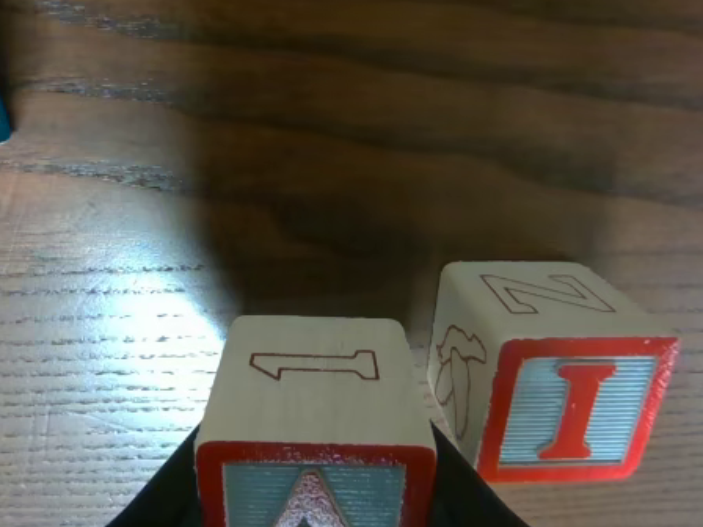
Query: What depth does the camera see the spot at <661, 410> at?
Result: Around 5.2in.
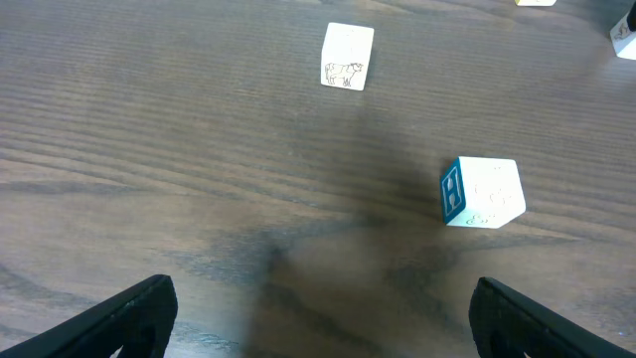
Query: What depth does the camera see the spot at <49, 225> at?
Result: Around 7.2in.
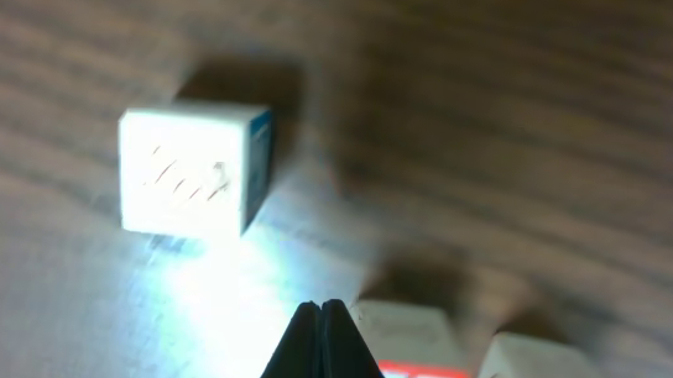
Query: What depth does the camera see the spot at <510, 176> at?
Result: Around 4.9in.
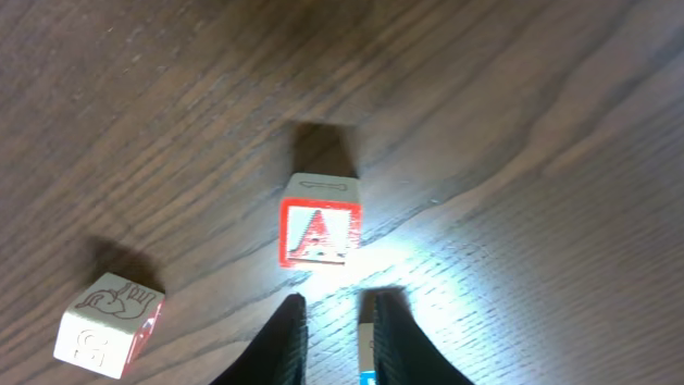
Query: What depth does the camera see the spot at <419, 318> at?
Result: Around 7.1in.
